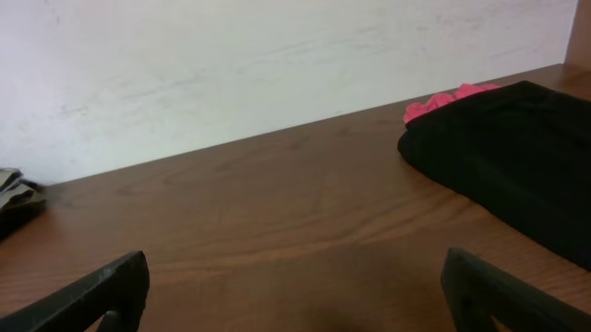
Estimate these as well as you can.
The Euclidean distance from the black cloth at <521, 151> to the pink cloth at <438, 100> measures 17.1 cm.
